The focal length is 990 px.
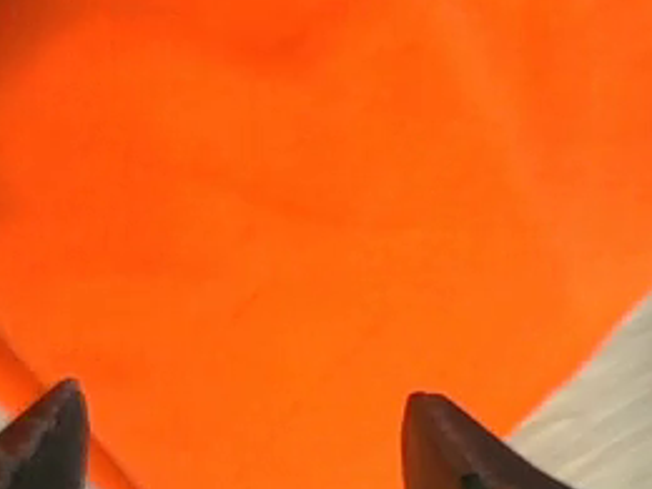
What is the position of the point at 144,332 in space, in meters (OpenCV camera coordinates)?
(-0.037, 0.018, 0.201)

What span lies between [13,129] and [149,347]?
0.053 m

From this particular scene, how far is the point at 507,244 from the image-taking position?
0.240 meters

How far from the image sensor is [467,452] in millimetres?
116

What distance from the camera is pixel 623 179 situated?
10.04 inches

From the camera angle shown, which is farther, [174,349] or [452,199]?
[452,199]

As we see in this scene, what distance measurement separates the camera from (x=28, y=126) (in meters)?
0.178

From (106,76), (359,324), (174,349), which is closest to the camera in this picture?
(106,76)

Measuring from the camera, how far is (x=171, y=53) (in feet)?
0.630

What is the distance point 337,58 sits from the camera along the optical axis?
211 millimetres

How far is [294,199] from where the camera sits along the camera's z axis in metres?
0.211

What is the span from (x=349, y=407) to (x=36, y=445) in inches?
4.90

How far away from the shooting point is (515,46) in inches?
9.35

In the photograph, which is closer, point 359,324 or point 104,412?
point 104,412

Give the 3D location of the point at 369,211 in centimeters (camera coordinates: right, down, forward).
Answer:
(1.0, -0.7, 22.1)

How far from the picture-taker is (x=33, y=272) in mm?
185

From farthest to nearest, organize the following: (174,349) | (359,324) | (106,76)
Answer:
(359,324) → (174,349) → (106,76)

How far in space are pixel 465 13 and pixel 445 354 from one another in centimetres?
8.1

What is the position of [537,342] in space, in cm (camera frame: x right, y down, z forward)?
(5.4, 2.5, 25.3)

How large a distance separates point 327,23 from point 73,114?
0.192ft

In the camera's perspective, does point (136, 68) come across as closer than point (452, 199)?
Yes

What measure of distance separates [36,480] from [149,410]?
0.303 feet

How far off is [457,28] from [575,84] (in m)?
0.039
